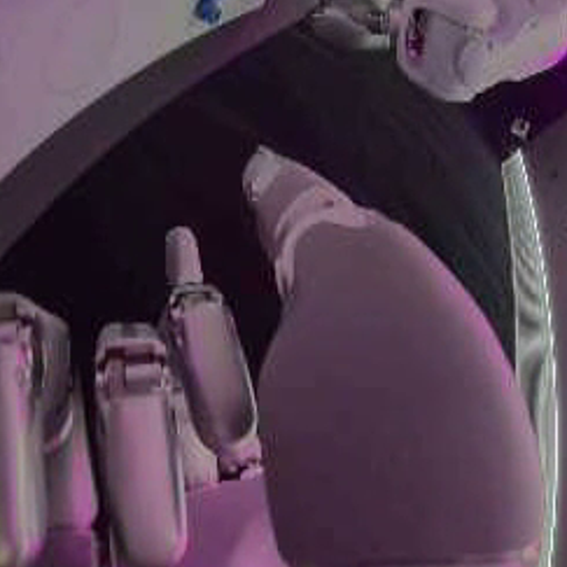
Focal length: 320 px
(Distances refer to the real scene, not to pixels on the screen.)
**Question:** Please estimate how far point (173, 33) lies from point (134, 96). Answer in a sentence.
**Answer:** Point (173, 33) and point (134, 96) are 68 millimeters apart.

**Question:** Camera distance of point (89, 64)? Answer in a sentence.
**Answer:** Along the camera's viewing axis, point (89, 64) is 180 millimeters out.

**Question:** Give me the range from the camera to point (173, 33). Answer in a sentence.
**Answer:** The camera is separated from point (173, 33) by 252 millimeters.

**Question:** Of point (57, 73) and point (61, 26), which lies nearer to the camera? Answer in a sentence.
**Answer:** In the depth comparison of point (57, 73) and point (61, 26), the closer one is point (61, 26).

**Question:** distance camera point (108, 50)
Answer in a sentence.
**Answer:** The camera is separated from point (108, 50) by 188 millimeters.

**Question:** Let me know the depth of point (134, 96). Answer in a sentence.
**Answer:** The depth of point (134, 96) is 281 millimeters.

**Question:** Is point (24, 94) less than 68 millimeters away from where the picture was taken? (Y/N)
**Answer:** N

